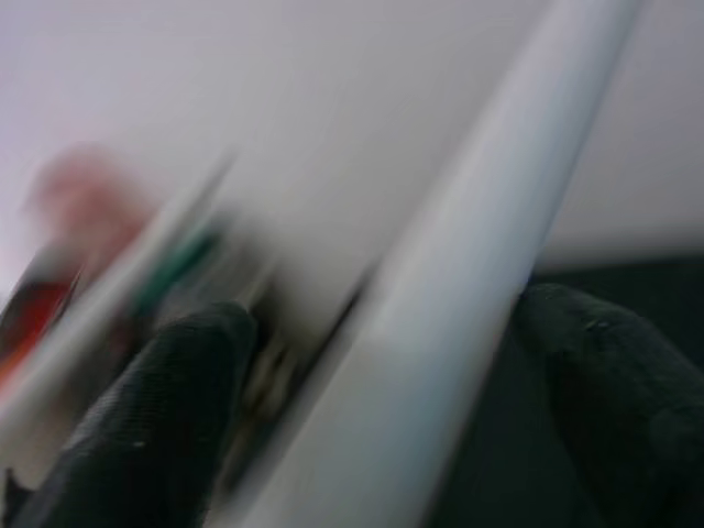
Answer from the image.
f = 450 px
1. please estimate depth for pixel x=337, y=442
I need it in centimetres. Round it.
8 centimetres
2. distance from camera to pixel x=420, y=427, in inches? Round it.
3 inches
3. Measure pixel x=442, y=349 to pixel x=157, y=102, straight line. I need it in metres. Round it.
0.92 metres
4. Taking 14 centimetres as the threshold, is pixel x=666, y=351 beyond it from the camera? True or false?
false
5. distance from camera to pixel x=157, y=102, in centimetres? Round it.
86 centimetres
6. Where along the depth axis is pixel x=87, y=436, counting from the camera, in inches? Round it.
2 inches
